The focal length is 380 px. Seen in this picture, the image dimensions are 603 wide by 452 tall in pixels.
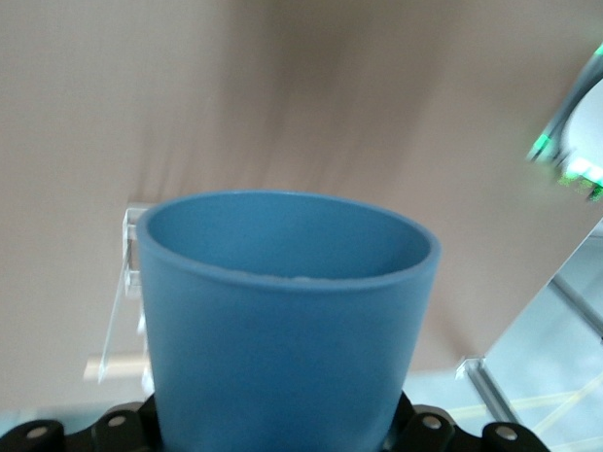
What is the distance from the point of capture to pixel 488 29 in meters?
0.413

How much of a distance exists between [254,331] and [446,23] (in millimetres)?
434

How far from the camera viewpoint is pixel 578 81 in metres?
0.481

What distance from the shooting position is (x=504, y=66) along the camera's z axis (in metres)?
0.444

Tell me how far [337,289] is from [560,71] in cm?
54.6

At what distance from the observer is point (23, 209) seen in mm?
414

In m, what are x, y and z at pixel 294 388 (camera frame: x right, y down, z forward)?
(-0.002, 0.035, 0.081)

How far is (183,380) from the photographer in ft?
0.287

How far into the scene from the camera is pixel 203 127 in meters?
0.406

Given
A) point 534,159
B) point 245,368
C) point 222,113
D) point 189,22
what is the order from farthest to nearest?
point 534,159
point 222,113
point 189,22
point 245,368

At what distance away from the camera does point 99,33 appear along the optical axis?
335 mm

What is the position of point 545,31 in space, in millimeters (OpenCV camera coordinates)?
(281, -225, 430)

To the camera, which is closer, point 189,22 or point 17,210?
point 189,22

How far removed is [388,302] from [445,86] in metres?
0.433

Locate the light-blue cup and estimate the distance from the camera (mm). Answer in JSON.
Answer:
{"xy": [286, 315], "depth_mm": 73}

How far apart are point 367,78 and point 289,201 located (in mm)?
327

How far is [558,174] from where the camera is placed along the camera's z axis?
578mm

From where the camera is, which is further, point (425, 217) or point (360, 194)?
point (425, 217)
